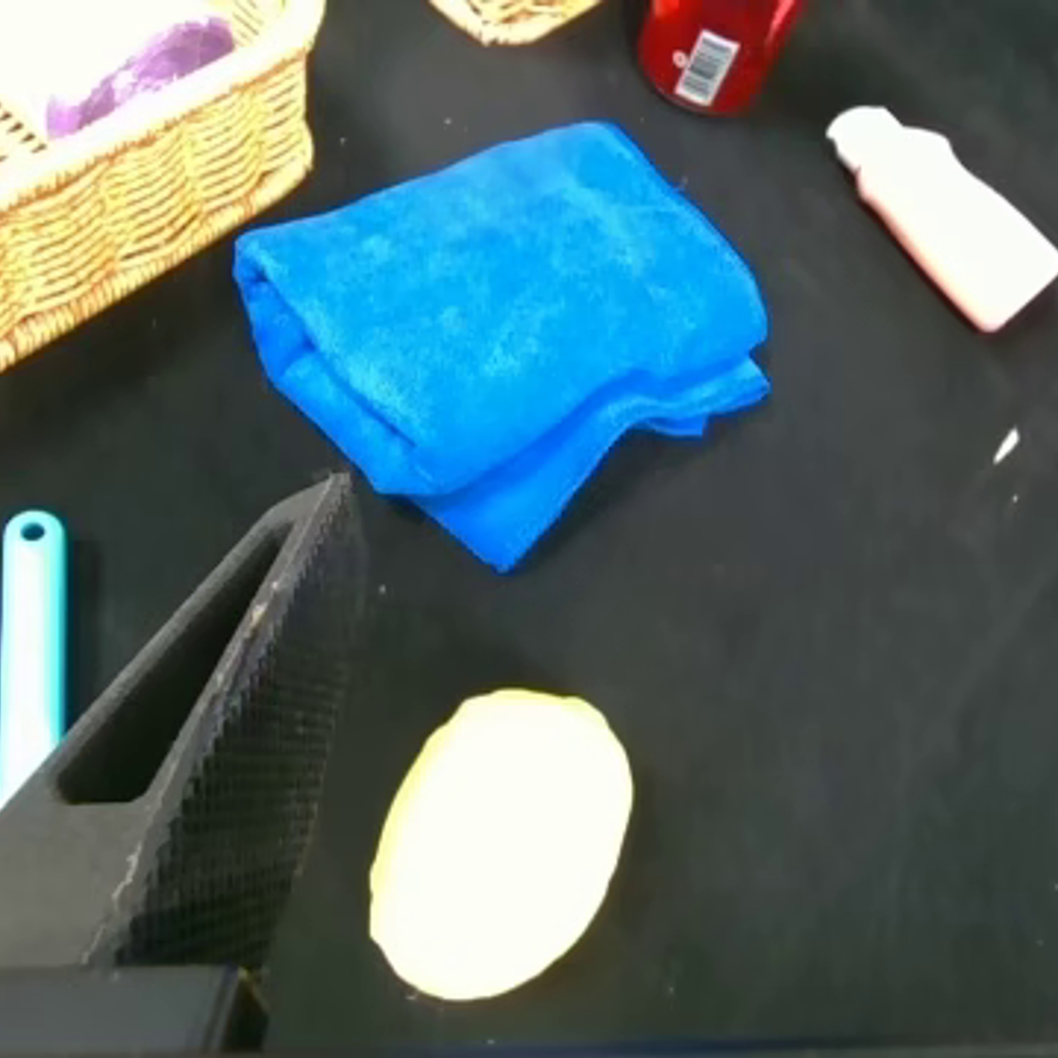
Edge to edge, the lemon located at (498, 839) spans 6 centimetres.
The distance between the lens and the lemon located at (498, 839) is 23 centimetres.
